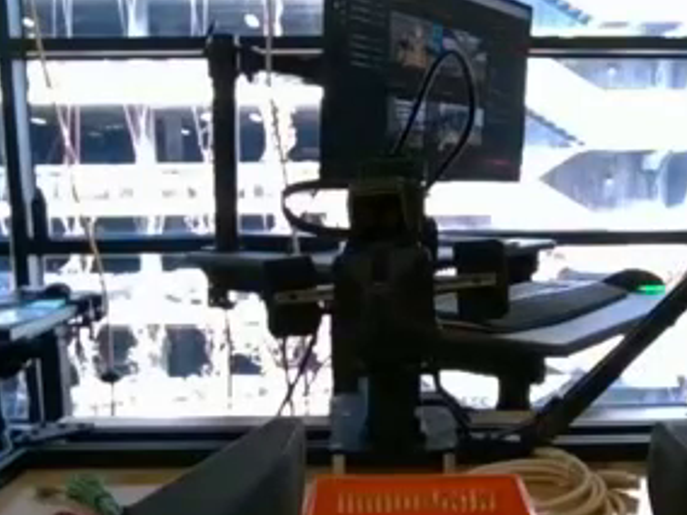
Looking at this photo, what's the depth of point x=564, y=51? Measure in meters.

approximately 3.104 m

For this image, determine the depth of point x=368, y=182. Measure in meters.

approximately 0.629 m

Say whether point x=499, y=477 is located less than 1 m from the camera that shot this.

yes

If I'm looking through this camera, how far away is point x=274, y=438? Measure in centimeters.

approximately 9.6 cm

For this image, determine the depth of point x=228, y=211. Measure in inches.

approximately 60.4 in

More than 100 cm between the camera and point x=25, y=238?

yes

